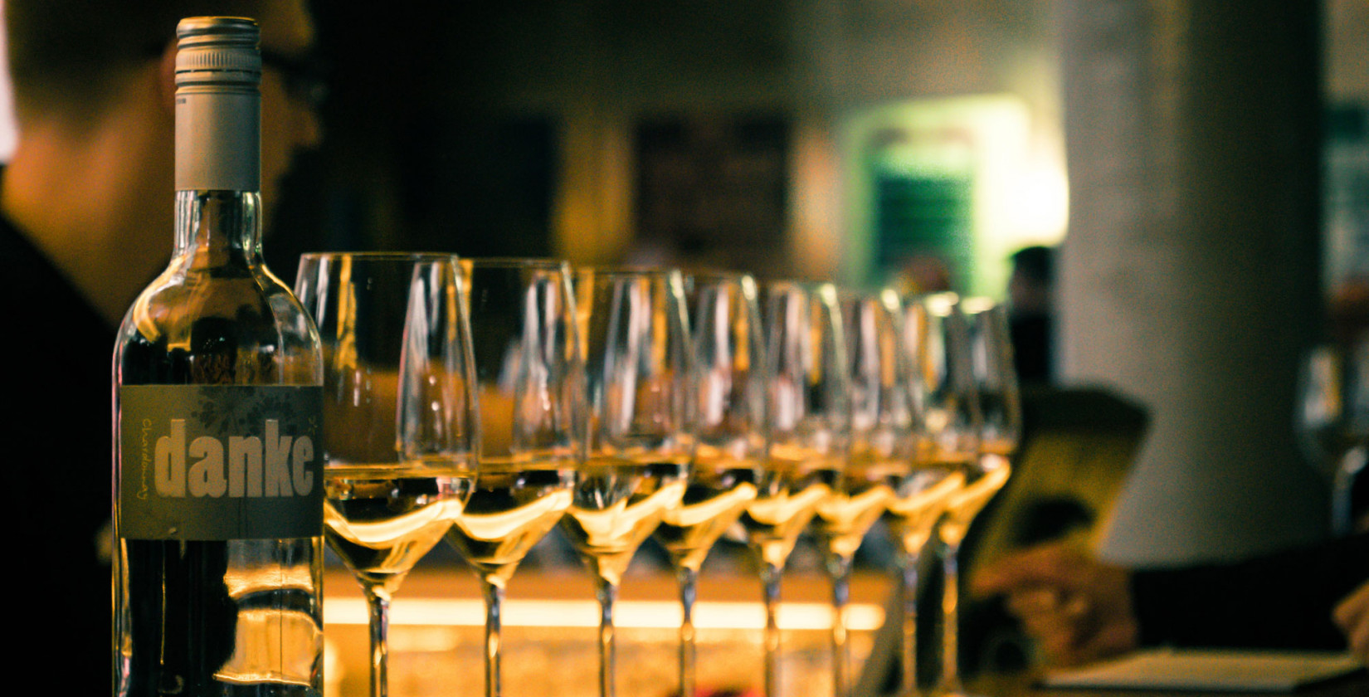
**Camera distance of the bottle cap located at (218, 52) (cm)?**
The bottle cap located at (218, 52) is at a depth of 82.6 centimetres.

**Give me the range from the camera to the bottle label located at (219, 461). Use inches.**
The z-distance from the camera to the bottle label located at (219, 461) is 32.5 inches.

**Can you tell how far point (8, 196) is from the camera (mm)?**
Measured from the camera, point (8, 196) is 1104 millimetres away.

